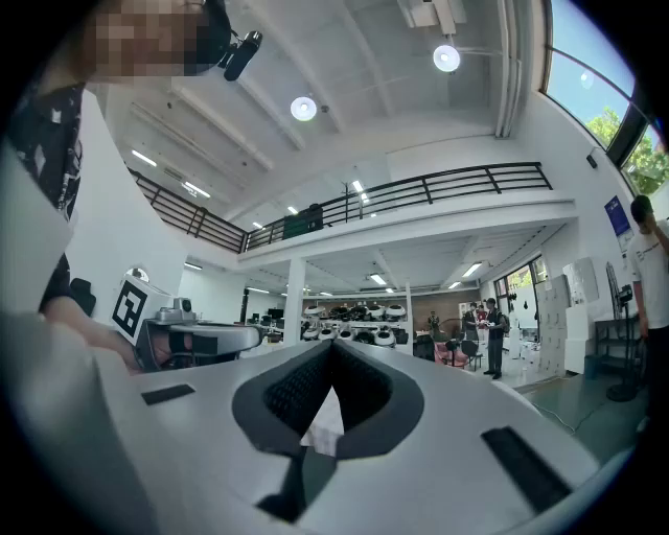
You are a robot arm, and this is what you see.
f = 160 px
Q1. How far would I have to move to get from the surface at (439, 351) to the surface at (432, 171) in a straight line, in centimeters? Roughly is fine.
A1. 414cm

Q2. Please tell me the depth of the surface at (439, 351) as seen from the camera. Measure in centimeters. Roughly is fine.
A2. 310cm

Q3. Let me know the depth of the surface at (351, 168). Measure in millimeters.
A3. 5139mm

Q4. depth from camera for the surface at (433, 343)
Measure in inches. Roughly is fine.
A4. 107in

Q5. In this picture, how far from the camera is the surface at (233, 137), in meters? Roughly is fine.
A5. 3.85m

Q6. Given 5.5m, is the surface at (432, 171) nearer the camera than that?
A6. Yes

